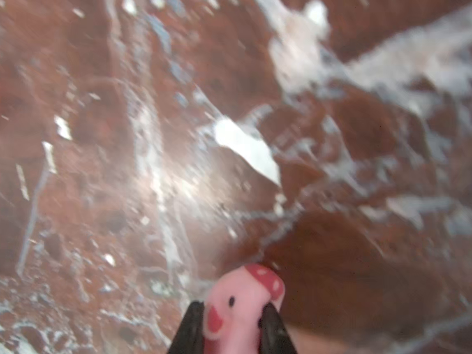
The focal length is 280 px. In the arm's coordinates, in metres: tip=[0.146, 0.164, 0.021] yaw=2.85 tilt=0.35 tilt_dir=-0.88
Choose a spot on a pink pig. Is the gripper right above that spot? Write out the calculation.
Pink pig: pixel (239, 294)
Going straight down, the gripper lands at: (225, 314)
Gap right in the image ≈ 0.005 m
Gap up in the image ≈ 0.010 m
Image right, in the arm's axes = (cos(yaw), sin(yaw)) = (cos(2.85), sin(2.85)) = (-0.958, 0.287)
Image up, in the arm's axes = (-sin(yaw), cos(yaw)) = (-0.287, -0.958)
Move = gap right * image right + gap up * image up = 0.005 * (-0.958, 0.287) + 0.010 * (-0.287, -0.958) = (-0.008, -0.008) m
New position = tip + move = (0.146, 0.164) + (-0.008, -0.008) = (0.138, 0.156) m
Length of the move = sqrt((-0.008)^2 + (-0.008)^2) = 0.011 m
Lined up (within 0.02 m)? 0.011 < 0.02, so yes
